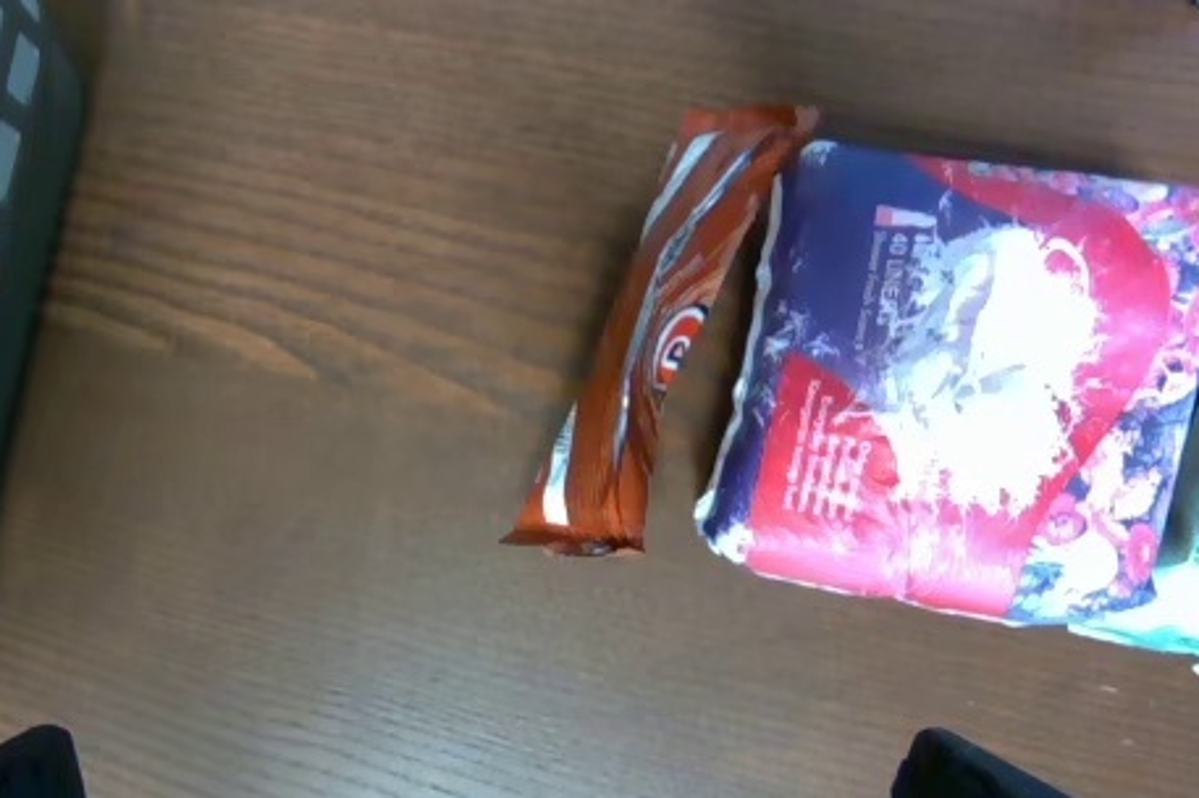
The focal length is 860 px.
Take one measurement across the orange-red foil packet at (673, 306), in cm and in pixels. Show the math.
Physical size: about 16.7 cm
Endpoints: (570, 551), (758, 109)
Apparent size = sqrt((758 - 570)^2 + (551 - 109)^2) = 480 px
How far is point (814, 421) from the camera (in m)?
0.25
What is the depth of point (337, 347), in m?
0.33
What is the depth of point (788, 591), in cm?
30.0
